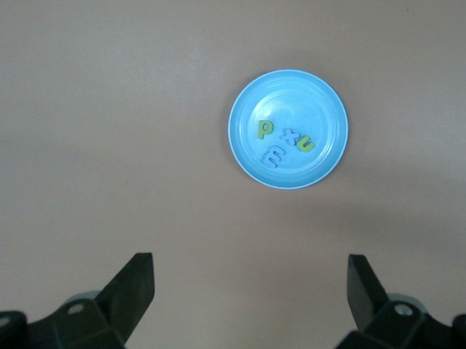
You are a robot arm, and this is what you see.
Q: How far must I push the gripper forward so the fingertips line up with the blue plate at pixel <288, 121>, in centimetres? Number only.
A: 41.0
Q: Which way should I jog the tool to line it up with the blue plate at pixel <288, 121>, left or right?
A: right
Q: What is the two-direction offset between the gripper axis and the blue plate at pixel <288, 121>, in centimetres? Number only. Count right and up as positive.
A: 3.9, 7.3
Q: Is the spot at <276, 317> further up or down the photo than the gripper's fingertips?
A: down
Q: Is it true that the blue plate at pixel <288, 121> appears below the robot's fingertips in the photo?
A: no
